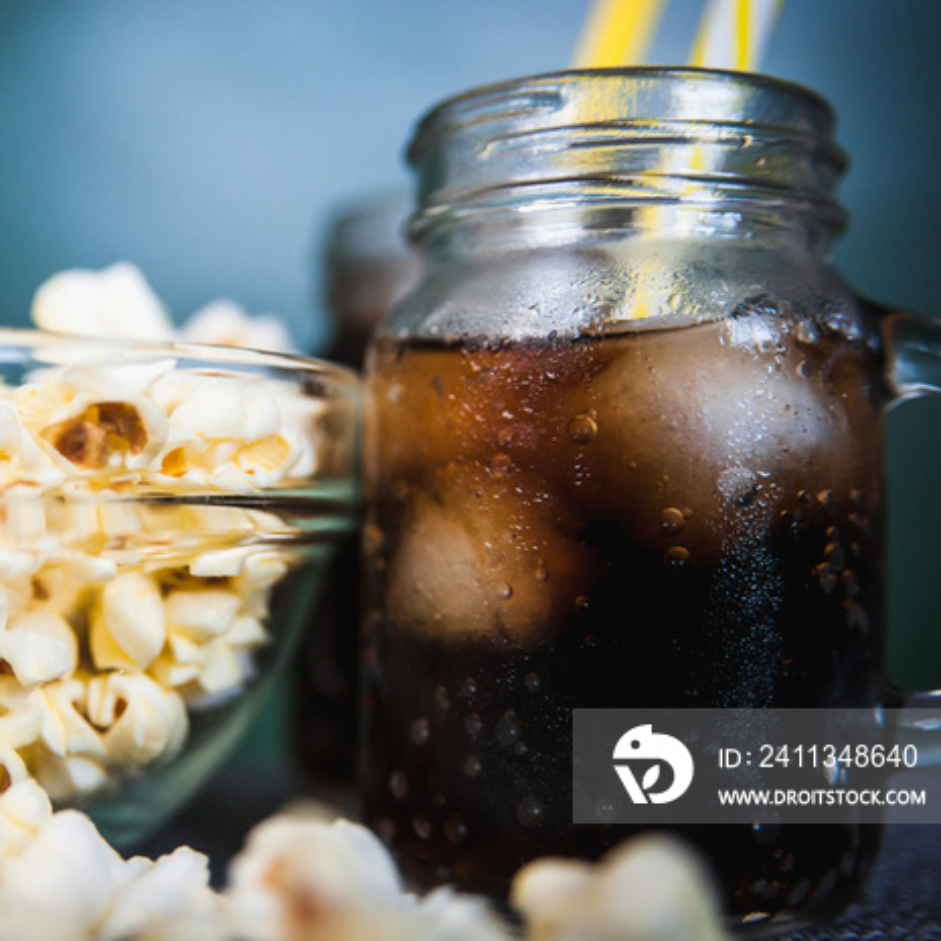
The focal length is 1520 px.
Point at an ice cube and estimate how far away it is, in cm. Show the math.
Location: (709, 432)
Edge pixels: (583, 466), (836, 397)
Apparent span = sqrt((836 - 583)^2 + (466 - 397)^2) = 262 px
Actual span: about 3.9 cm
Distance from the camera = focal length * actual span / apparent span = 1520 * 3.9 / 262 = 22.6 cm
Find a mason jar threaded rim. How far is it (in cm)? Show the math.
Location: (630, 148)
Edge pixels: (407, 148), (840, 148)
Apparent span = 840 - 407 = 433 px
Actual span: about 6.8 cm
Distance from the camera = focal length * actual span / apparent span = 1520 * 6.8 / 433 = 23.9 cm
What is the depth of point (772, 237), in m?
0.243
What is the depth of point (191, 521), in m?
0.230
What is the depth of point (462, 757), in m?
0.237
